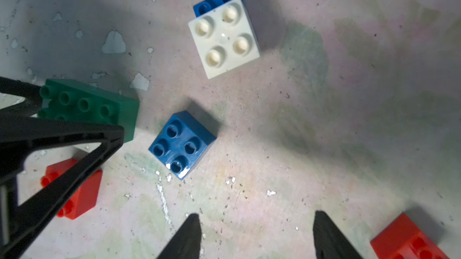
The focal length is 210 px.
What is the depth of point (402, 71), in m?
0.138
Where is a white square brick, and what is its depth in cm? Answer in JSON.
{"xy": [221, 31], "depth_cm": 11.4}
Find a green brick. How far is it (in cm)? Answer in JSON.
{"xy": [78, 101], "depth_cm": 14.9}
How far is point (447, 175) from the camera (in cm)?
13.9
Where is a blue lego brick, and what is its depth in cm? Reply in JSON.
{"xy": [182, 142], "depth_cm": 14.4}
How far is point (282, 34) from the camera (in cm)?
14.8
